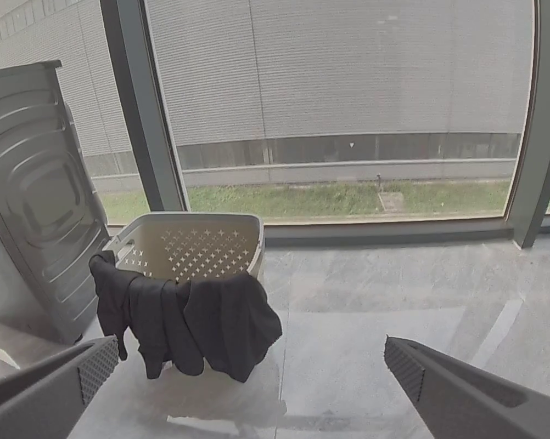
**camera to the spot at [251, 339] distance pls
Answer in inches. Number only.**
21.3

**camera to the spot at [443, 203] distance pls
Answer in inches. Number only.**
44.1

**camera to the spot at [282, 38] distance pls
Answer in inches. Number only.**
32.9

